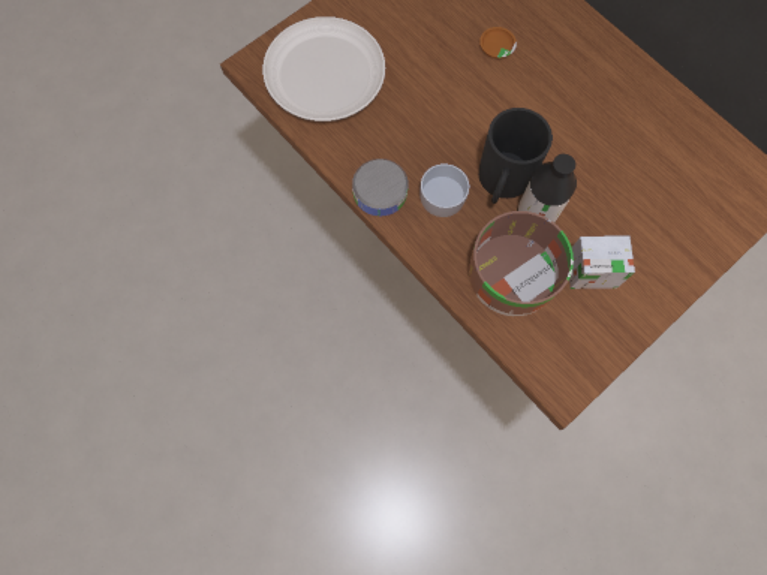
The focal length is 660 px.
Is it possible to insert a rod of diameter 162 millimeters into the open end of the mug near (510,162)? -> nope
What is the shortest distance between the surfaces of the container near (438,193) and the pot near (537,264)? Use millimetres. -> 58
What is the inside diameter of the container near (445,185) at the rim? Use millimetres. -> 69
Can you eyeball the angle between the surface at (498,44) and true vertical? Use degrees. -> 90
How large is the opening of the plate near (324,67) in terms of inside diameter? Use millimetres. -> 192
